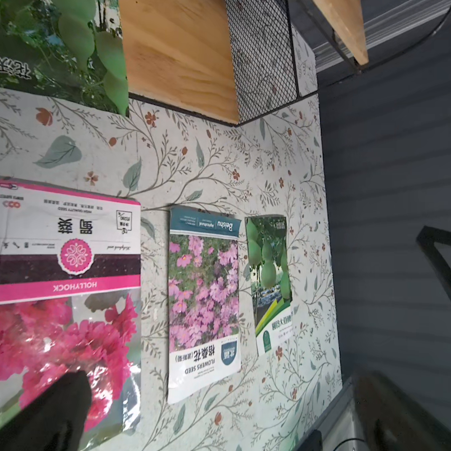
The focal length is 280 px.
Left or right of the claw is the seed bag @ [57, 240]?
left

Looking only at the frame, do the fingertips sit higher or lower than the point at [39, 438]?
higher

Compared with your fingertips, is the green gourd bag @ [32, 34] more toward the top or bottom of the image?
top

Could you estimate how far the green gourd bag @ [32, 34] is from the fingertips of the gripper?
22.2 cm

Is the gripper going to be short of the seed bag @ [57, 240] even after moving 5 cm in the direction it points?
yes

